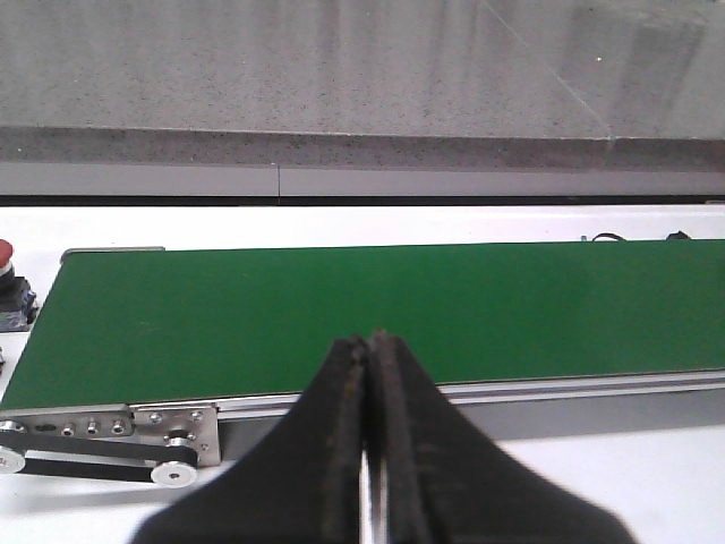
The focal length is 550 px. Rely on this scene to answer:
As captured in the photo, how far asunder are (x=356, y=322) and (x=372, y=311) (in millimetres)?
17

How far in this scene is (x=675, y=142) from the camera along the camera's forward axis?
2.074ft

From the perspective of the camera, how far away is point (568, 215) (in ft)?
2.155

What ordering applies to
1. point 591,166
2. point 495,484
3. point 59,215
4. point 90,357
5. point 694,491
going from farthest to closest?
point 591,166, point 59,215, point 694,491, point 90,357, point 495,484

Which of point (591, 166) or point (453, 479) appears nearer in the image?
point (453, 479)

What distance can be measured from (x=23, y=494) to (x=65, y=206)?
0.330 m

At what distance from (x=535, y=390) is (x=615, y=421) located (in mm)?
105

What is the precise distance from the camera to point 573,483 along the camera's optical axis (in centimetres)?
39.8

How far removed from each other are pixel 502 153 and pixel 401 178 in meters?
0.115

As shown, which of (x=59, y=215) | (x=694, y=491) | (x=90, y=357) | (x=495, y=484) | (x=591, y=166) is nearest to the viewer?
(x=495, y=484)

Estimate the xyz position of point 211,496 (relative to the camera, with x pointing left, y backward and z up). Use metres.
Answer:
(0.017, -0.063, -0.028)

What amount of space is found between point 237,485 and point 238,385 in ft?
1.009

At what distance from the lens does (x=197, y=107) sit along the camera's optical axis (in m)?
0.607

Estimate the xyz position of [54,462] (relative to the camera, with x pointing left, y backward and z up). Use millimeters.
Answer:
(186, -337, -130)

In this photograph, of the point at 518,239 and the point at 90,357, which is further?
the point at 518,239

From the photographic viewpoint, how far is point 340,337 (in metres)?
0.400

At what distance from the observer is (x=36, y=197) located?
0.607 m

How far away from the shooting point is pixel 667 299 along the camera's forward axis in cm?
45.0

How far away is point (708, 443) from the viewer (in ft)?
1.402

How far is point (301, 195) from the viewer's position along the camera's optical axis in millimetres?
640

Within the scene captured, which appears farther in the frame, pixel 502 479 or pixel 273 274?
pixel 273 274

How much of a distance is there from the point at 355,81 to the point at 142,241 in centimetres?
32.4

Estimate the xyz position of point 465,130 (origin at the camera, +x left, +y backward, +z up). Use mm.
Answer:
(-111, -607, 126)
